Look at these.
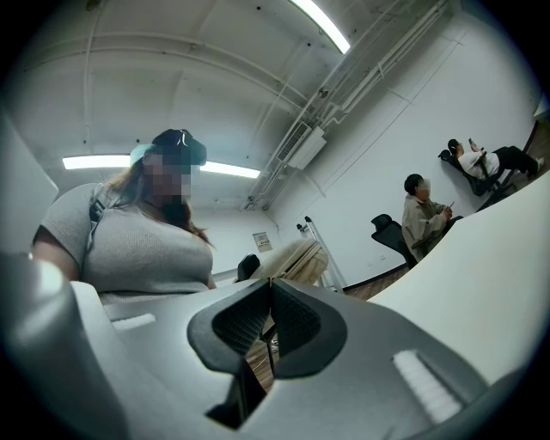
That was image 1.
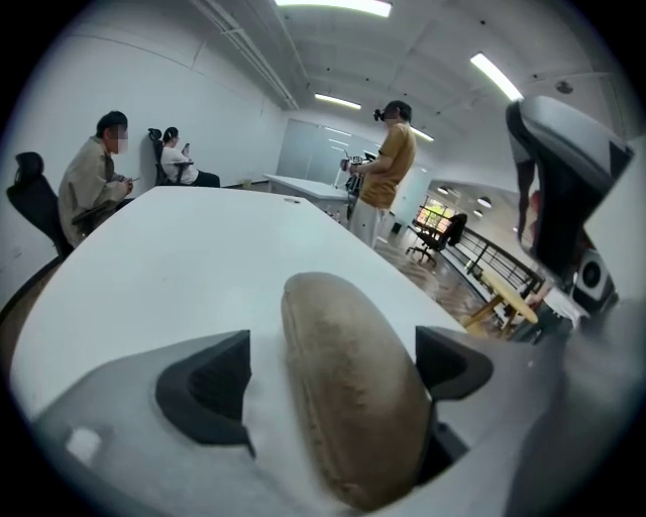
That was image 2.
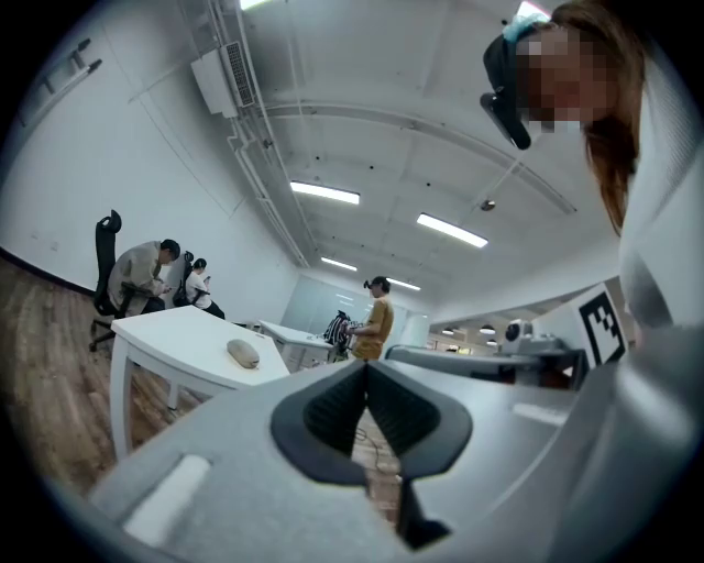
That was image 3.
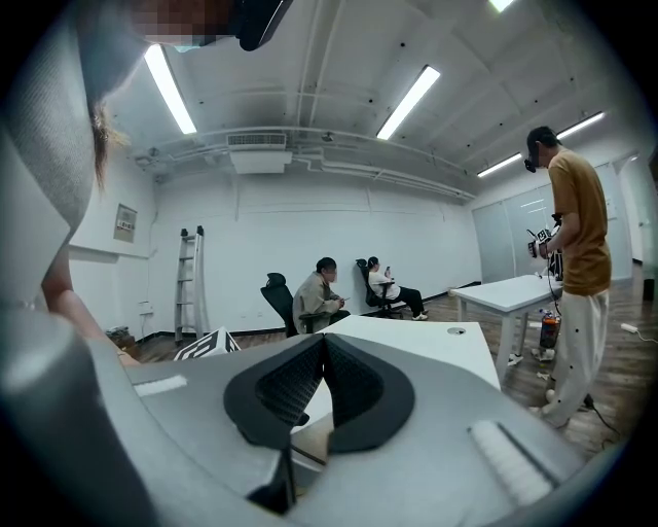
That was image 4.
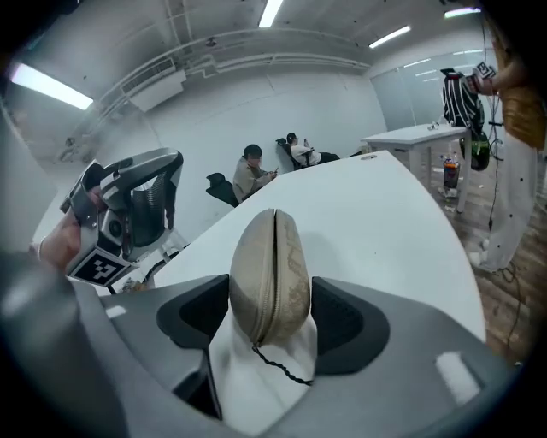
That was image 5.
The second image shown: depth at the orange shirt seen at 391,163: 0.85 metres
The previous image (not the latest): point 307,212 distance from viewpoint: 2.64 metres
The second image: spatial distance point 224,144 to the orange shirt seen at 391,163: 3.22 metres
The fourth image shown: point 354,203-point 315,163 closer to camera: point 315,163
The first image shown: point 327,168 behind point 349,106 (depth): 0.86 metres
